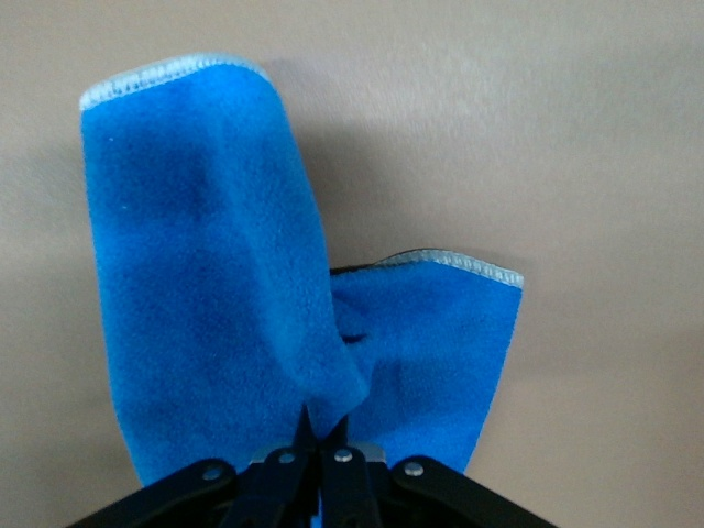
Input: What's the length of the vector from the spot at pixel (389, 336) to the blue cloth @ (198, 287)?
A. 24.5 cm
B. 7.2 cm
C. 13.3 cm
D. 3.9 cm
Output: B
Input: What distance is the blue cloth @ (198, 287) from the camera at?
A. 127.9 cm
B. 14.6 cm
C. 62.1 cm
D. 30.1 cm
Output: B
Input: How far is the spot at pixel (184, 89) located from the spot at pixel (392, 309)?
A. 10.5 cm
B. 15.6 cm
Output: A
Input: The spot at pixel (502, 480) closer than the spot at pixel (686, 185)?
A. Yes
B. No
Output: B
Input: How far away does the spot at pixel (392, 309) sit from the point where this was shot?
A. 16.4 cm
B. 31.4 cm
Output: A
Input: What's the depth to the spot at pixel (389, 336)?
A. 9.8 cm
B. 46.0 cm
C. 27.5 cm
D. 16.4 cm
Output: D
